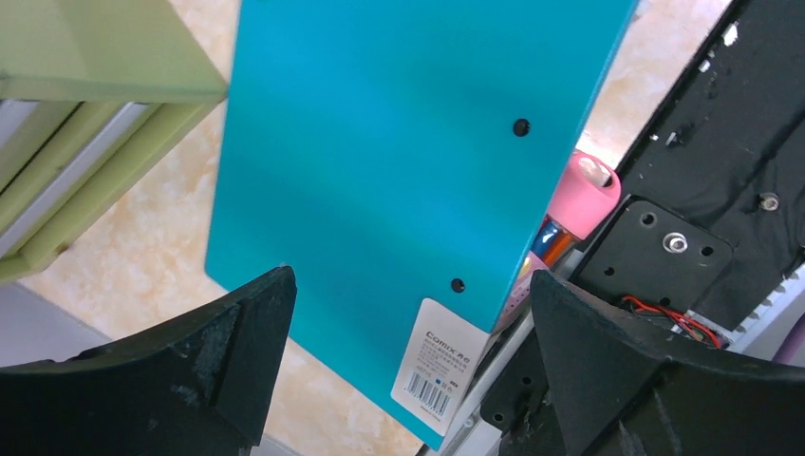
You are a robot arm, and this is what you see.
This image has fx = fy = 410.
[request] After mirroring the image horizontally, which of the two has the larger x coordinate, the pink cylinder at pixel (592,185) or the teal folder?
[reply] The teal folder
[request] Would the pink cylinder at pixel (592,185) appear on the right or left if this photo were shown mirrored?
[reply] Left
